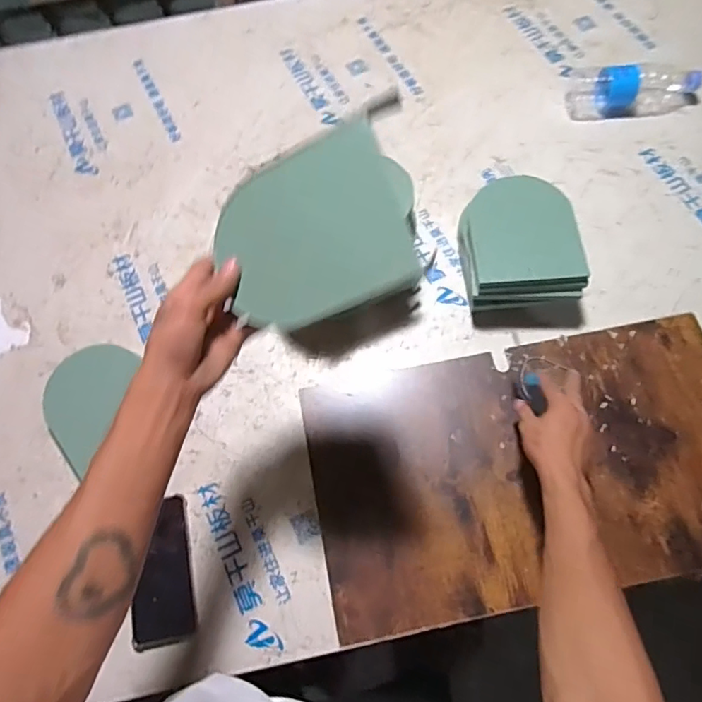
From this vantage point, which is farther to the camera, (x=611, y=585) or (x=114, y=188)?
(x=114, y=188)

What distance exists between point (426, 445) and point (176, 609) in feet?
1.212

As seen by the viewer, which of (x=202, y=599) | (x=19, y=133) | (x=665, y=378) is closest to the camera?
(x=202, y=599)

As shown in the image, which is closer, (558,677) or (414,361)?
(558,677)

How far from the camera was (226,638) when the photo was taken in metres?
0.622

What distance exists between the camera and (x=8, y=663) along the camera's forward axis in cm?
33.7

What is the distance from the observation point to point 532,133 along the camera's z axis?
2.930 ft

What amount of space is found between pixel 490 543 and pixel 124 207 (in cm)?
76.1

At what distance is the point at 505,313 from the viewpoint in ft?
2.534

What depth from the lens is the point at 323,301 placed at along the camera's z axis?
20.49 inches

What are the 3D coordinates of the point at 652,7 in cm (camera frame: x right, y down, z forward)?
(56.0, -63.7, 97.4)

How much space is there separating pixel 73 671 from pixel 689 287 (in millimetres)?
859

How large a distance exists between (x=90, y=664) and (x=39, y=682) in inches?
1.53

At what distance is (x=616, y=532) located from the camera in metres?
0.645

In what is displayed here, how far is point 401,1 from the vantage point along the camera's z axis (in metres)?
1.017

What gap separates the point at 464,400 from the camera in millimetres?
718

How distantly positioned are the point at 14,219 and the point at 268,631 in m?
0.755

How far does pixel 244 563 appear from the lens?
657 millimetres

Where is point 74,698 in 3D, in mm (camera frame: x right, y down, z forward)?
(-196, 246, 371)

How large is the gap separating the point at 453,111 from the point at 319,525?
2.381 ft

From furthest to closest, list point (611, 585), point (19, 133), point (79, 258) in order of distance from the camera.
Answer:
point (19, 133) > point (79, 258) > point (611, 585)

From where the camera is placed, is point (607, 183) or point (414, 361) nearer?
point (414, 361)

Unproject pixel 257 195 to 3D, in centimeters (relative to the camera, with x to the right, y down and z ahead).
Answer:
(-8.3, -13.7, 46.4)
